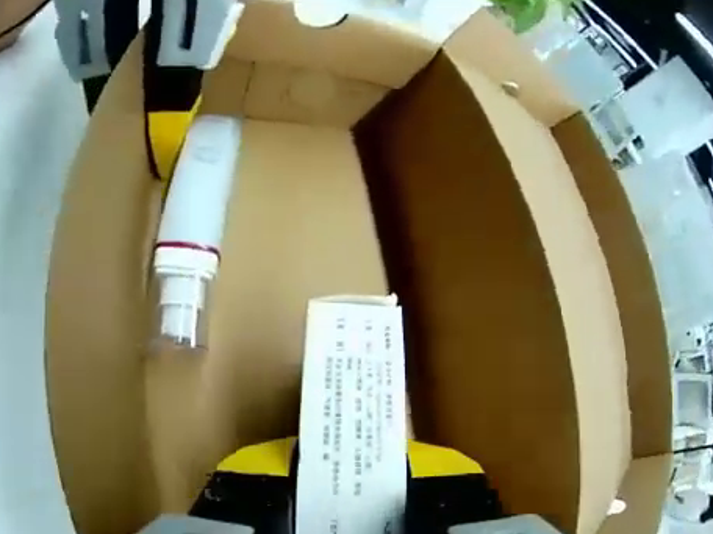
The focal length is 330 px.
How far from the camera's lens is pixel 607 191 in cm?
20.8

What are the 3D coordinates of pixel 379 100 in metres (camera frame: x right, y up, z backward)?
(0.016, 0.112, -0.200)

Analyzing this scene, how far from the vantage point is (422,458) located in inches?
3.34

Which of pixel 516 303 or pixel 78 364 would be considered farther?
pixel 516 303

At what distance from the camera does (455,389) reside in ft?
0.51

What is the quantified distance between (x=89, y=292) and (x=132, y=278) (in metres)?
0.05

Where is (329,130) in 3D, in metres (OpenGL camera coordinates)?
(-0.018, 0.097, -0.219)

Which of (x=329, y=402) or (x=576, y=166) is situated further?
(x=576, y=166)

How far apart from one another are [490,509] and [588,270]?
15.7cm

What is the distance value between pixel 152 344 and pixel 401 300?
0.14 metres

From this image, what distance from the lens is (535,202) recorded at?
0.13 metres

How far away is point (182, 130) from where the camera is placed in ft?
0.42

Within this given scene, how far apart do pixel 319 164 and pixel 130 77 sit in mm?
132

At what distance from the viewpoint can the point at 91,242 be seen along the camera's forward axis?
0.07 m

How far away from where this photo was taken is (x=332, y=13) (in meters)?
0.14

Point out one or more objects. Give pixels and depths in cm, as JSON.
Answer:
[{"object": "box", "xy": [483, 256], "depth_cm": 14.8}, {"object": "printed carton", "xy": [349, 428], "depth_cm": 7.7}, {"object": "notch", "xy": [319, 13], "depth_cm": 13.4}, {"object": "tube", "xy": [196, 228], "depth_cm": 12.3}]

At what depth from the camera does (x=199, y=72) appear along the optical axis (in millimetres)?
111

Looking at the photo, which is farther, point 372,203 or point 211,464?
point 372,203
